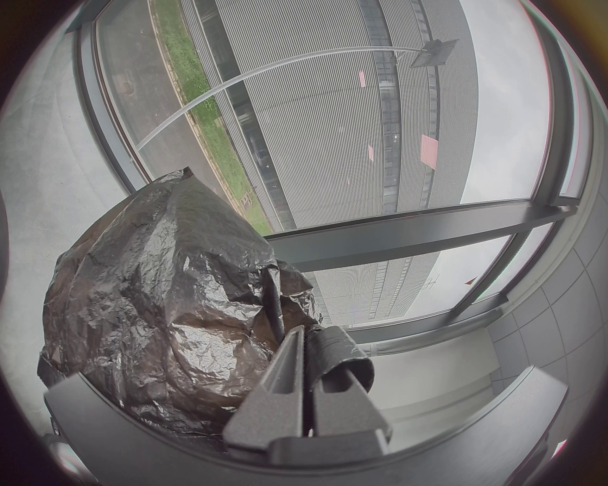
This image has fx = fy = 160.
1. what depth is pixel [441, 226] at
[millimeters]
Along the camera's viewing axis, pixel [441, 226] is 512mm out.
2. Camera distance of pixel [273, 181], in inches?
Pixel [273, 181] appears at a camera distance of 21.3in.
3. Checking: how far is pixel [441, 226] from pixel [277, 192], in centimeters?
The distance from pixel [441, 226] to pixel [277, 192] is 63.7cm.
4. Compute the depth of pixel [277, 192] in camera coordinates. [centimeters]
Seen from the camera, pixel [277, 192] lies at a depth of 57.4cm.
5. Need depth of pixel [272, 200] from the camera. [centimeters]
The z-distance from the camera to pixel [272, 200] is 59.6cm.
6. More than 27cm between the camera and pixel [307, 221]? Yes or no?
Yes.
